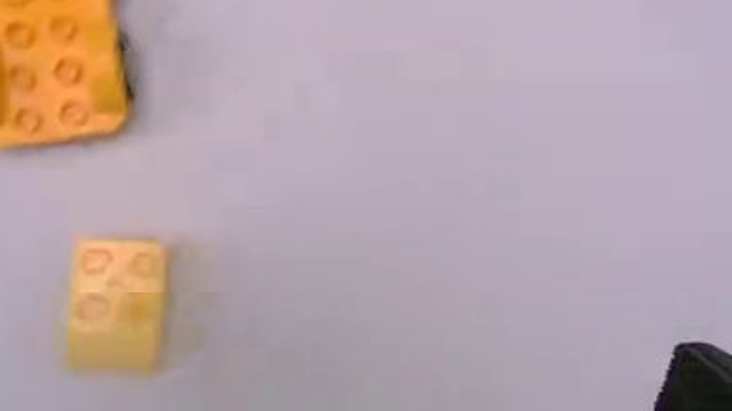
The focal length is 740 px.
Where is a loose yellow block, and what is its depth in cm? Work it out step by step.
Position in the image: (116, 306)
Edges: (115, 370), (121, 240)
Span in the image = √((121 - 115)² + (370 - 240)²) = 130 px
Real span ≈ 4.4 cm
Depth = focal length · real span / span in the image = 740 · 4.4 / 130 = 25.0 cm
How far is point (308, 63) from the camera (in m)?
0.299
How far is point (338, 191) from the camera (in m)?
0.292
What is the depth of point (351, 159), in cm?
29.5
